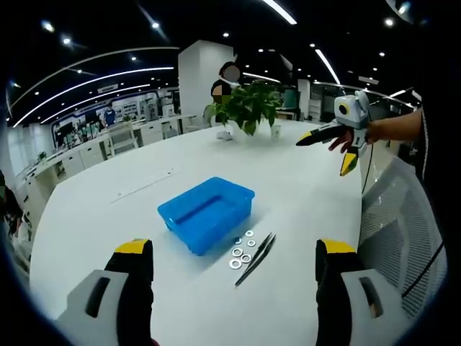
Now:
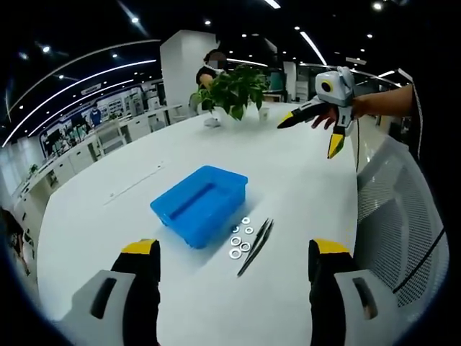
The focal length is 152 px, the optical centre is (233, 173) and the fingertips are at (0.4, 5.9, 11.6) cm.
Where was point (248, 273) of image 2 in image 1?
[247, 283]
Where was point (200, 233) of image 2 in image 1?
[203, 241]
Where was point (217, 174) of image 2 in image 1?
[225, 186]
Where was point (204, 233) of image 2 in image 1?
[208, 242]
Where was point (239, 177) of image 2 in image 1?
[246, 191]
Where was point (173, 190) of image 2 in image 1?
[181, 197]
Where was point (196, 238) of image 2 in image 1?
[199, 245]
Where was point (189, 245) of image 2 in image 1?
[191, 251]
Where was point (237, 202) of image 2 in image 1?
[242, 215]
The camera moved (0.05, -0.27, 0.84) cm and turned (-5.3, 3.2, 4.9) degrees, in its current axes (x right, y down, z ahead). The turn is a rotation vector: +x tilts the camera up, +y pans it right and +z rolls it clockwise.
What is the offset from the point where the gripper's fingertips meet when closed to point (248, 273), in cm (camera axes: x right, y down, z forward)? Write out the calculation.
Match in image 1: (247, 283)
Lens distortion: too large to triangulate
Depth ≈ 18.8 cm
Right of the camera ≈ 2.2 cm
Down from the camera ≈ 14.6 cm
From the fingertips = (right, down, depth) - fingertips = (2.2, 14.6, 18.8) - (0.4, 5.9, 11.6) = (1.8, 8.7, 7.2) cm
If I closed now, would that point be between the fingertips? no
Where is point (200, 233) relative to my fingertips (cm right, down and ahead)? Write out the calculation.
Match in image 1: (203, 241)
Lens distortion: small
With the camera's turn undone = (203, 241) rotated by (5.3, -3.2, -4.9) degrees = (201, 228)
Disparity in y = 228 - 233 = -5 px, too small to triangulate
Depth ≈ 21.9 cm
Right of the camera ≈ -5.1 cm
Down from the camera ≈ 9.3 cm
From the fingertips = (right, down, depth) - fingertips = (-5.1, 9.3, 21.9) - (0.4, 5.9, 11.6) = (-5.5, 3.4, 10.3) cm
If I closed now, would that point be between the fingertips? no
